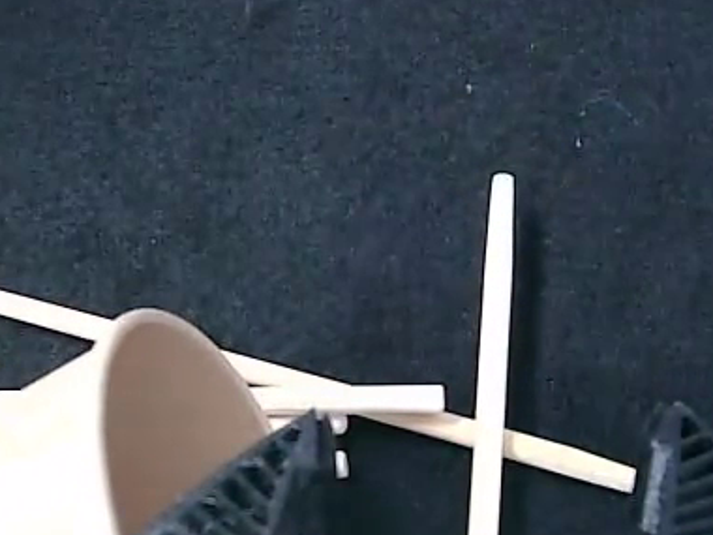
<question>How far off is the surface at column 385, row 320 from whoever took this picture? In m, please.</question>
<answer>0.189 m</answer>
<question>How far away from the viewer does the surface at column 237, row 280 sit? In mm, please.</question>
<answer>199 mm</answer>
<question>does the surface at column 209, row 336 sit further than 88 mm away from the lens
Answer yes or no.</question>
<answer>Yes</answer>
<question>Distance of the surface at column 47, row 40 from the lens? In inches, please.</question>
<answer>9.2 in</answer>
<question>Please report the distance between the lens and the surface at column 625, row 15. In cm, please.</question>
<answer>20.4 cm</answer>
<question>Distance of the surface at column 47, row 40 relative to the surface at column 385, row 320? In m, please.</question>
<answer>0.120 m</answer>
